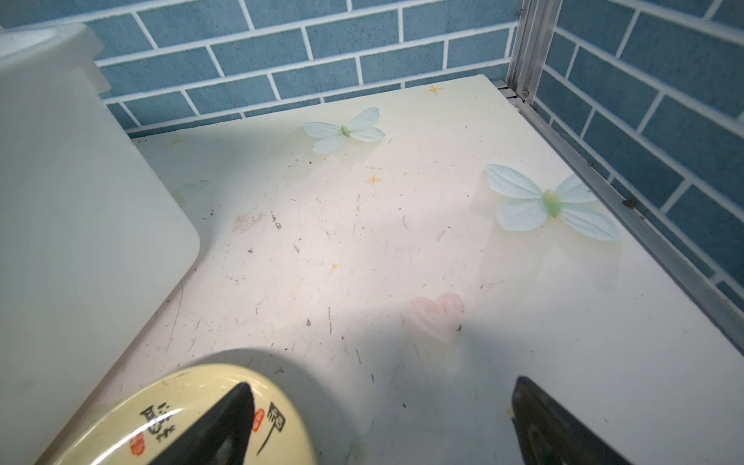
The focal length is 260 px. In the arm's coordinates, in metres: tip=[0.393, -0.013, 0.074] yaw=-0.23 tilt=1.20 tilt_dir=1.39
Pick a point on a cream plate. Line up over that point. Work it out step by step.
Cream plate: pixel (181, 402)
Going straight down, the gripper lands at: (390, 425)
Error right in the image ≈ -0.120 m
Error up in the image ≈ 0.012 m
Image right, in the arm's axes = (cos(yaw), sin(yaw)) = (cos(-0.23), sin(-0.23)) = (0.974, -0.228)
Image up, in the arm's axes = (-sin(yaw), cos(yaw)) = (0.228, 0.974)
Move = error right × image right + error up × image up = -0.120 × (0.974, -0.228) + 0.012 × (0.228, 0.974) = (-0.114, 0.039) m
Target = tip + move = (0.393, -0.013) + (-0.114, 0.039) = (0.279, 0.026) m
Distance to move = √((-0.114)² + 0.039²) = 0.120 m
Lined up before moving (within 0.02 m)? 0.120 ≥ 0.02, so no
